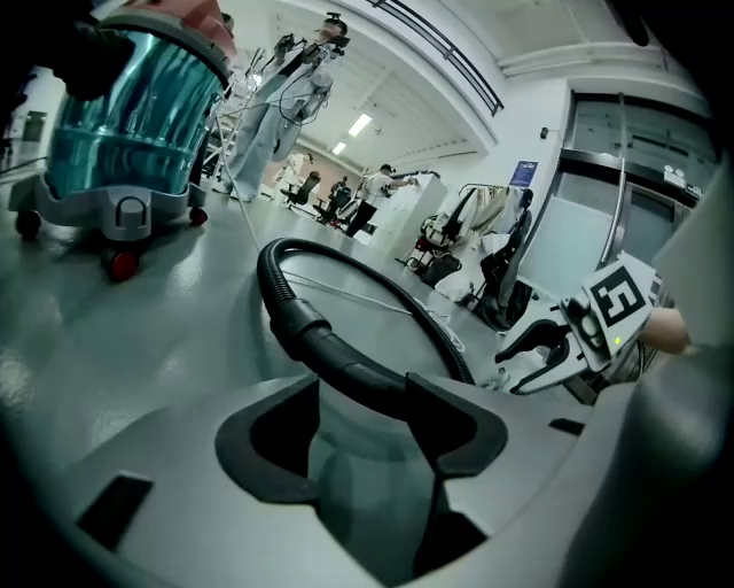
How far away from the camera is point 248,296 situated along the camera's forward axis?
0.252 metres

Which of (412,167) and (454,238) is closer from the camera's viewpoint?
(454,238)

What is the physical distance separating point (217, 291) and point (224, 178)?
1311mm

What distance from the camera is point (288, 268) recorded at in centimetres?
42.2

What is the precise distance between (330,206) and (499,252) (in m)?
3.409

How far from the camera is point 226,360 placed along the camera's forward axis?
0.488 feet

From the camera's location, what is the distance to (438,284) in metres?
1.712

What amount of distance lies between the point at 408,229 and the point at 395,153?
3.274 meters

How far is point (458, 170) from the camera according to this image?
103.15 inches

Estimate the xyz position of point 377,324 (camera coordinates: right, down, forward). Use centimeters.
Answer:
(2.7, 7.9, 40.1)

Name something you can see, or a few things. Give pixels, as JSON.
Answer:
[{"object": "hose", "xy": [332, 349]}, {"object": "vacuum cleaner", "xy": [138, 125]}]

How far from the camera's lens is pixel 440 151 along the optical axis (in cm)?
300.8

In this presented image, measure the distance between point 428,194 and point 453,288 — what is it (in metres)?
1.881

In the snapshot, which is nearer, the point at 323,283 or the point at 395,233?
the point at 323,283

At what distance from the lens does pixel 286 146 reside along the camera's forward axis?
3.696 ft

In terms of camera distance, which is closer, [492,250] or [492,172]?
[492,250]

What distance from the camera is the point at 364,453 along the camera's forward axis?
5.37 inches

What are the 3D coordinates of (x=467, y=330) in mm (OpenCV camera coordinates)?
(542, 211, 846)
